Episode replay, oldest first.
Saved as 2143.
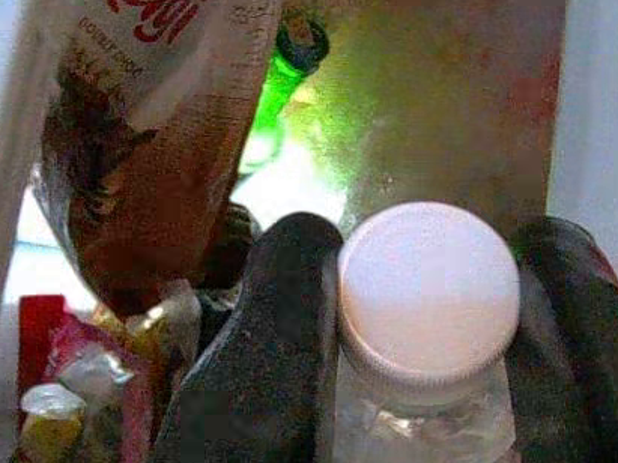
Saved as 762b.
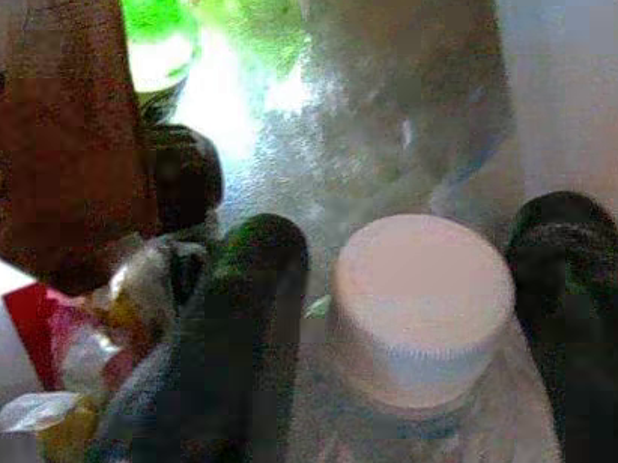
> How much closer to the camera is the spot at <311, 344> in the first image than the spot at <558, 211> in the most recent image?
0.029 m.
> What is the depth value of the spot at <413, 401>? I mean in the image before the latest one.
0.085 m.
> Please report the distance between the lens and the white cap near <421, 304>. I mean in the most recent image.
0.087 m.
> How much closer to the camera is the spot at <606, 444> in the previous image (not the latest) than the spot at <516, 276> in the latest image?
0.035 m.
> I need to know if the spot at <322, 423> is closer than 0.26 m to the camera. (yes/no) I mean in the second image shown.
Yes.
